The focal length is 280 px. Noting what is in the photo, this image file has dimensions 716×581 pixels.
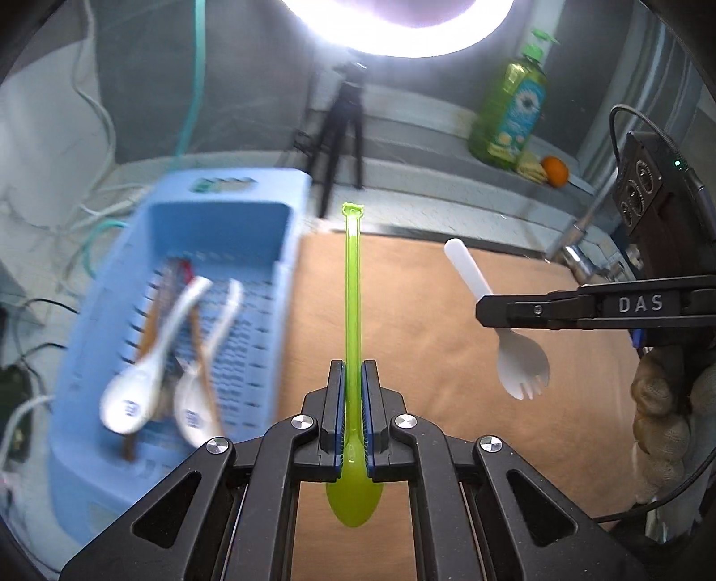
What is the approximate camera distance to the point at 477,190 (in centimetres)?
43.5

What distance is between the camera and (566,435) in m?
0.19

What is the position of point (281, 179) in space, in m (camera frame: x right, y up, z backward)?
(-0.075, 0.123, -0.263)

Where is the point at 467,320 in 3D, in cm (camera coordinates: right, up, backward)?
(11.4, -2.4, -25.7)

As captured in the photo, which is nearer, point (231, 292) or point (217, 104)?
point (231, 292)

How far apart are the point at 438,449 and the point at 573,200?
26.19 inches

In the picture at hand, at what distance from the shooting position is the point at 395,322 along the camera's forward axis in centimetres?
24.1

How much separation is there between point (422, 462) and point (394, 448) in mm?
13

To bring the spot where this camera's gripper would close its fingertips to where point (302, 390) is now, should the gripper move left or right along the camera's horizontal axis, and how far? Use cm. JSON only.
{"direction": "left", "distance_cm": 3.7}

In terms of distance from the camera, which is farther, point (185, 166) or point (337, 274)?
point (185, 166)

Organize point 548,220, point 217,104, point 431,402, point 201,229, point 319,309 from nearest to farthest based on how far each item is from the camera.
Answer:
point 431,402, point 319,309, point 201,229, point 217,104, point 548,220

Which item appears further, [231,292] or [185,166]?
[185,166]

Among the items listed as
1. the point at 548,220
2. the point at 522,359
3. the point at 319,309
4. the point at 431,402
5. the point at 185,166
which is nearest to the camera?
the point at 522,359

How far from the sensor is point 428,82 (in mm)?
384

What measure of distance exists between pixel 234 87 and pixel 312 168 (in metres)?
0.18

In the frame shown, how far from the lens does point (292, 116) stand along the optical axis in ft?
1.09

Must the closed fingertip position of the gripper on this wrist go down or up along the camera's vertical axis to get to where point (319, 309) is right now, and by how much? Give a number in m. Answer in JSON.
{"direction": "up", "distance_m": 0.024}

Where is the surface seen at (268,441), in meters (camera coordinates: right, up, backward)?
(-0.024, -0.041, -0.068)

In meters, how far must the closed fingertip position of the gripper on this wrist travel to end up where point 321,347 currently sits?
0.09

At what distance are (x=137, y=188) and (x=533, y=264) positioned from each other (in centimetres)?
66.2

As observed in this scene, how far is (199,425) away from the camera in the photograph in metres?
0.17

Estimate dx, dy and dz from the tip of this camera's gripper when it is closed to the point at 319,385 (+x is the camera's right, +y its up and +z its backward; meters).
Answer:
(-0.025, -0.031, -0.066)

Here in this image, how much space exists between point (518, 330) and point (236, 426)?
0.937ft

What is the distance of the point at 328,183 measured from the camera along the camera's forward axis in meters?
0.33

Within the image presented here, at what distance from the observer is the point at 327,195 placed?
13.56 inches

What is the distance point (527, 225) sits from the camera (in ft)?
1.56

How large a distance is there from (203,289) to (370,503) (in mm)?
227
